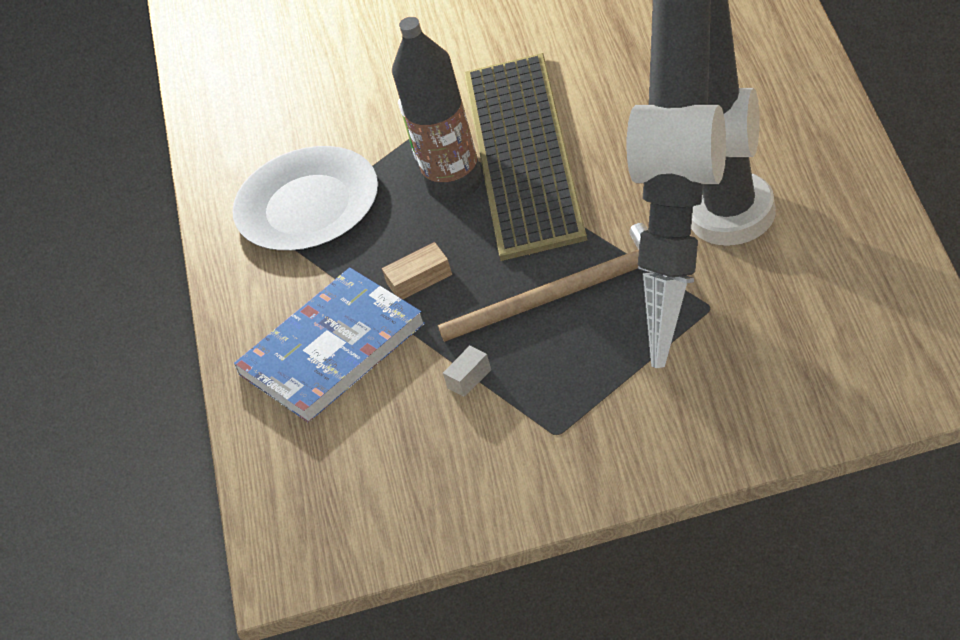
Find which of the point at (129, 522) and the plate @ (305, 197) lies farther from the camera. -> the point at (129, 522)
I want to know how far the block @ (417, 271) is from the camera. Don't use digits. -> eleven feet
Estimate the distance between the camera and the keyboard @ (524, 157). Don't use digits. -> eleven feet
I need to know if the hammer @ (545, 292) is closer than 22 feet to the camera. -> yes
